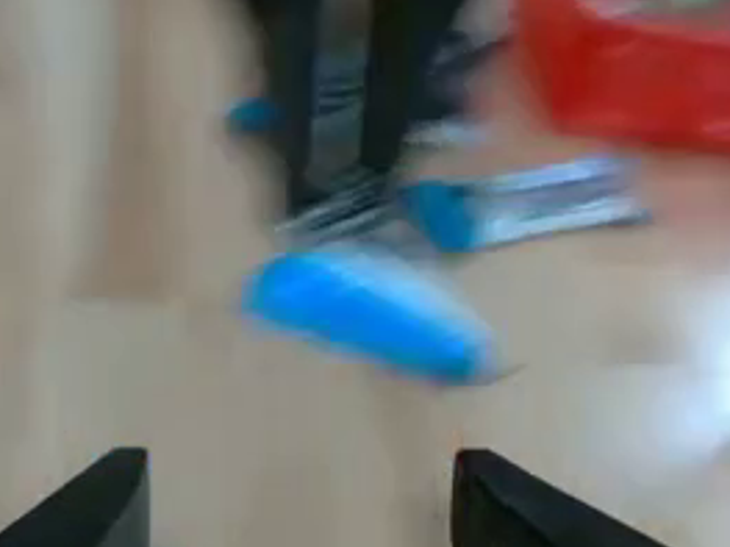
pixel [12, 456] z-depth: 210 millimeters
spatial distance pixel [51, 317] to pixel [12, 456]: 47 millimeters
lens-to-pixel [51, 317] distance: 243 millimeters
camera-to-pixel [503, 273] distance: 314 millimeters
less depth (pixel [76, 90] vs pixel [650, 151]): pixel [76, 90]
